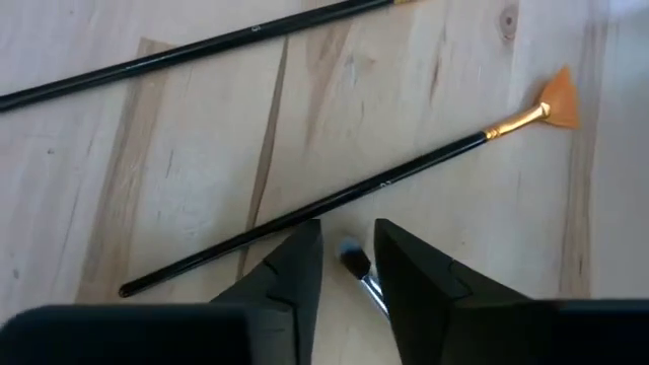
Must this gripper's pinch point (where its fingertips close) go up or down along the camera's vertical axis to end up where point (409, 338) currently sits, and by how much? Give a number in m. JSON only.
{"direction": "down", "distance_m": 0.019}

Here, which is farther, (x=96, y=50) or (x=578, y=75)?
(x=578, y=75)

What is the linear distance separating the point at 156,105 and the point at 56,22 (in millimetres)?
32

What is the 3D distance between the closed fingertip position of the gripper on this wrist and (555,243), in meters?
0.07

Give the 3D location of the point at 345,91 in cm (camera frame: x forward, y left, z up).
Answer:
(10.1, -0.7, 2.7)

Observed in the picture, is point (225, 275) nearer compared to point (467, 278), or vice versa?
point (467, 278)

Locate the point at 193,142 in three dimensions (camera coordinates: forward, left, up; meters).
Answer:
(0.092, 0.036, 0.010)

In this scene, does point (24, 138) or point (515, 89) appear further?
point (515, 89)

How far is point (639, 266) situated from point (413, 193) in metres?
0.09

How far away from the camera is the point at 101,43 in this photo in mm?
88

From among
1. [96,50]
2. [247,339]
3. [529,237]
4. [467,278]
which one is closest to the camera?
[247,339]

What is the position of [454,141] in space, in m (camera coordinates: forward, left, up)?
(0.104, -0.042, 0.012)

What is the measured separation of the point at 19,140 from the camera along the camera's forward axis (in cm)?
8.3

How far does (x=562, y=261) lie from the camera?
11.0 cm

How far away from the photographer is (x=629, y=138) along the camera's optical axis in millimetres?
120

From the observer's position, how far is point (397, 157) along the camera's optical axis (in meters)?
0.10

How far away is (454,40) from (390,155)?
0.151ft

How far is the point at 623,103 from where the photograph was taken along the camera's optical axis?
0.12 meters

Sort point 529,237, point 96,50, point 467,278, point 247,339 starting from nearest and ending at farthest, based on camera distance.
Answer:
point 247,339 < point 467,278 < point 96,50 < point 529,237

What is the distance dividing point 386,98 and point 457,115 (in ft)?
0.08

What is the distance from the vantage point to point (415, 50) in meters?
0.11

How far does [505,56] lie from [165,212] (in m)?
0.12

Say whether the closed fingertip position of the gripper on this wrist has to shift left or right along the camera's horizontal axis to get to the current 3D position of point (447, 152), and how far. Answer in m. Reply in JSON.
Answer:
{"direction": "right", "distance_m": 0.028}

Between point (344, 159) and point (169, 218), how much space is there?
51 mm

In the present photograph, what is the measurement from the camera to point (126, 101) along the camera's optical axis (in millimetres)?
89

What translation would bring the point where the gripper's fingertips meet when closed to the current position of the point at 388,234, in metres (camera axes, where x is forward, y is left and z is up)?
(-0.018, -0.008, 0.003)

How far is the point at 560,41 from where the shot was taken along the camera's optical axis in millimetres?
118
